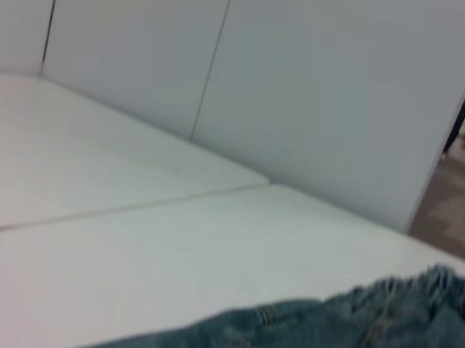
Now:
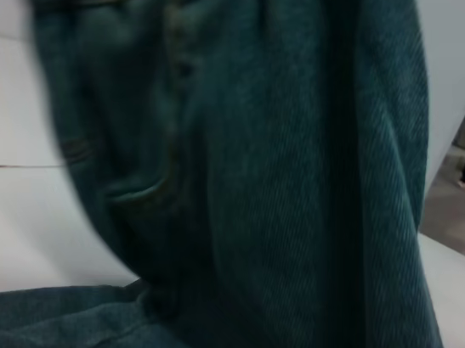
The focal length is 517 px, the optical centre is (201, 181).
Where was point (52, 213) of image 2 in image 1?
[70, 278]
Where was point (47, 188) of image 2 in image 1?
[60, 247]
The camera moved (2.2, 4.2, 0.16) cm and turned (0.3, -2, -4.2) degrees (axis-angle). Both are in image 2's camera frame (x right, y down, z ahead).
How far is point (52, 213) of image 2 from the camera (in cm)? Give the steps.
Same point in image 1: (70, 278)
Lens distortion: small
Corrected for the turn = (70, 278) rotated by (-0.3, 2, 4.2) degrees = (82, 271)
Parallax in y = 271 − 213 = 58 px
Pixels from centre = 271 − 181 = 90 px
Depth = (focal length × move down − pixels from centre × move ahead) ÷ parallax = (517 × 4.2 − 90 × 0.16) ÷ 58 = (2171.4 − 14.4) ÷ 58 = 2157 ÷ 58 = 37.2 cm
